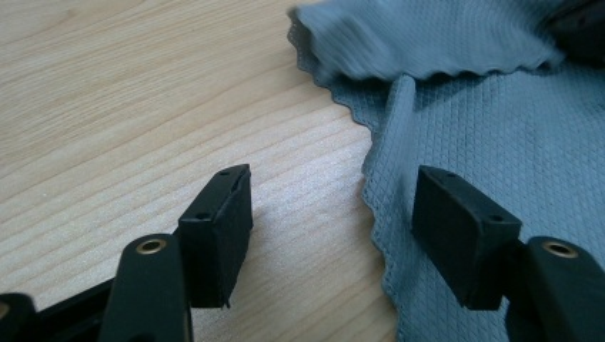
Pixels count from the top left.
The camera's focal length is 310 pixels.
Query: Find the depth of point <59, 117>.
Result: About 0.132 m
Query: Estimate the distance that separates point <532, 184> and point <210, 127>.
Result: About 0.120 m
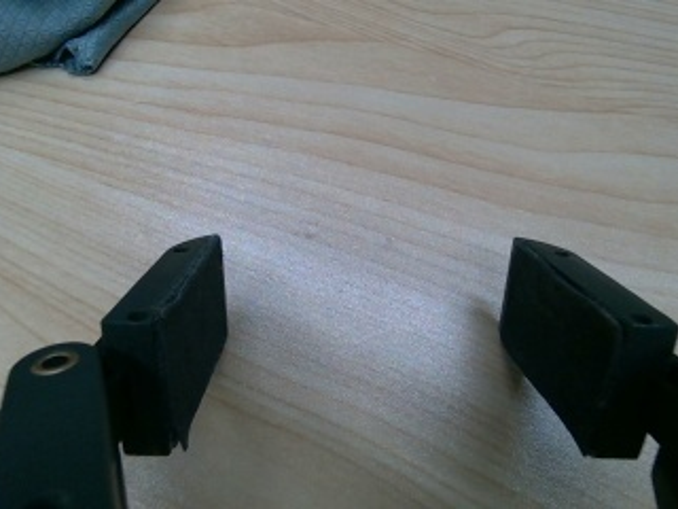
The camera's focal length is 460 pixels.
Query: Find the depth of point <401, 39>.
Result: About 0.155 m
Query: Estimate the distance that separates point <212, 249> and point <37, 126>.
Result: About 0.089 m
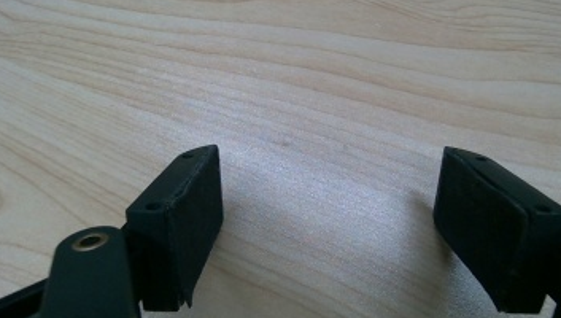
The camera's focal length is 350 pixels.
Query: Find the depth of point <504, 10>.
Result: About 0.145 m
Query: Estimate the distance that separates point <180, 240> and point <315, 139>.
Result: About 0.064 m
